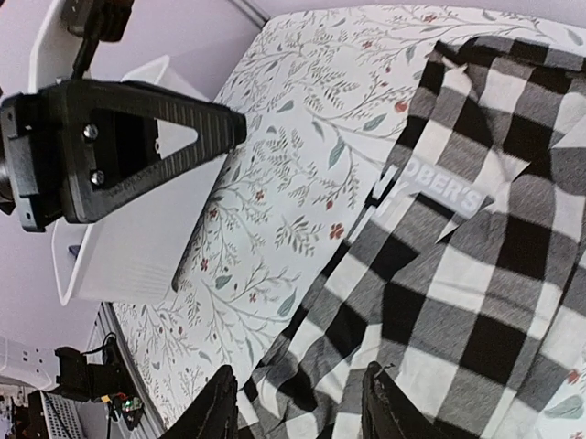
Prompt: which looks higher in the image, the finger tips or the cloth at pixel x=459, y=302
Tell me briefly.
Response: In the image, the cloth at pixel x=459, y=302 appears higher than the finger tips.

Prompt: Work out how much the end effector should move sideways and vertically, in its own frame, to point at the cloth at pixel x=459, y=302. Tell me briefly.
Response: Move the gripper 11.2 centimetres right and 4.5 centimetres down.

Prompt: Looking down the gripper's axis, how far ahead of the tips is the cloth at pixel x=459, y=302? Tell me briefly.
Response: Something like 8.4 centimetres.

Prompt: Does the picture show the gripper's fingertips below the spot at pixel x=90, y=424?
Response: No.

